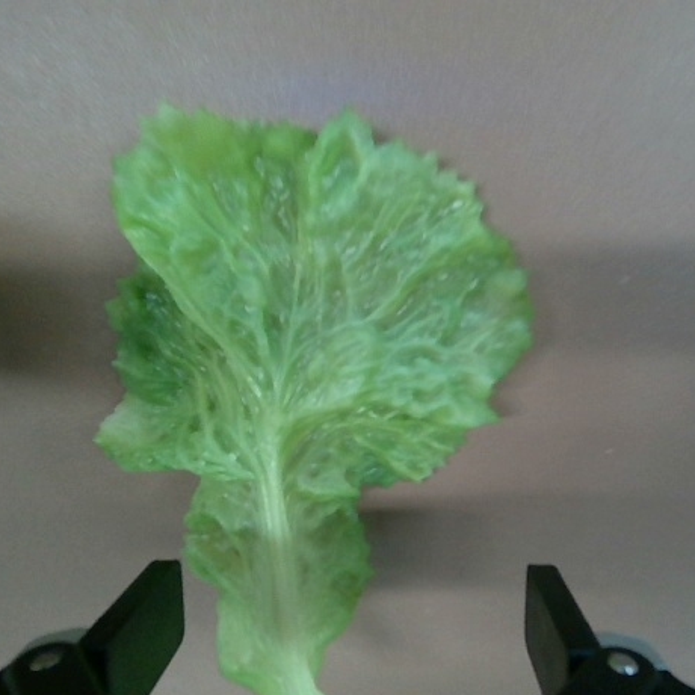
- The lettuce relative to the end effector axis, up/down, as seen from the wrist camera? [millimetres] Answer in JSON. Positive means down.
- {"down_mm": -73}
- State the lateral offset of the lettuce with respect to the gripper tips. [millimetres] Answer in JSON. Use signs: + is right.
- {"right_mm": -10}
